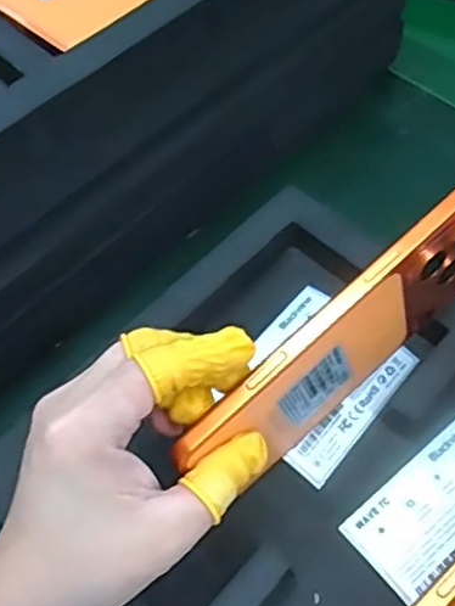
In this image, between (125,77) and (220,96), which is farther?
(220,96)

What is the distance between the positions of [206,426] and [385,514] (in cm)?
10.4

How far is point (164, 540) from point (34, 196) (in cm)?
16.3

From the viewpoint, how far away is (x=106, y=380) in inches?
9.25

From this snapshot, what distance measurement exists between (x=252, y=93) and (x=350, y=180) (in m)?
0.089

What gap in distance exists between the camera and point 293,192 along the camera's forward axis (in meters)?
0.368

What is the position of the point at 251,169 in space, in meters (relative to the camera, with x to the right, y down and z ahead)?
(0.014, -0.079, 0.399)

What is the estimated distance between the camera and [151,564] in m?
0.235

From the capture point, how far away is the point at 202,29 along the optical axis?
1.051ft

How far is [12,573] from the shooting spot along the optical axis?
0.234m

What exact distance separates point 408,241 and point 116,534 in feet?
0.493

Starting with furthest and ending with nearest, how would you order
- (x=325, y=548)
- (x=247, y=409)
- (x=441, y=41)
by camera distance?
(x=441, y=41) → (x=325, y=548) → (x=247, y=409)

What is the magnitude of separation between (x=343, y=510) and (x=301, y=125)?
223mm

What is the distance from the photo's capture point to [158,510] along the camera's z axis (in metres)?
0.234

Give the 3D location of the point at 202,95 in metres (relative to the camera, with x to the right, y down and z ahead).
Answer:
(-0.012, -0.106, 0.345)

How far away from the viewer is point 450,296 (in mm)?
310

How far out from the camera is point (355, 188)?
41.7cm

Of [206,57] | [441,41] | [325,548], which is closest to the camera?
[325,548]

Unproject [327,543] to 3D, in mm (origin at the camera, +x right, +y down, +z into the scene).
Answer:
(44, 105, 293)

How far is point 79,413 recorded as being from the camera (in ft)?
0.749

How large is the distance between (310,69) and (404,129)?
0.080 meters

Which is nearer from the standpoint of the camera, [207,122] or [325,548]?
[325,548]

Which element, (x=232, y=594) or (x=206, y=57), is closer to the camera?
(x=232, y=594)
